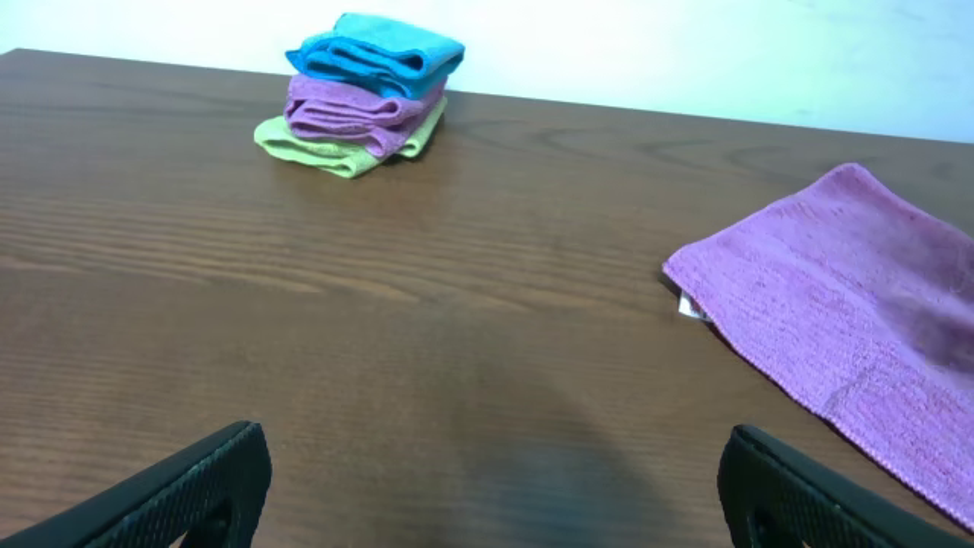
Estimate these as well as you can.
Is the lime-green cloth located at (337, 157) less or more of a hazard to an arm working on the left side of the view than to one on the right?

more

Which way should the camera turn, right or left, for the purple cloth located at (332, 111) to leave the frame before whatever is at the centre of the current view does?

right

Should someone who says the white tag located at (688, 309) appears left of the gripper in the wrist camera view be corrected?

yes

Where should a highlight box go to cover the white tag located at (688, 309), left or right?

right

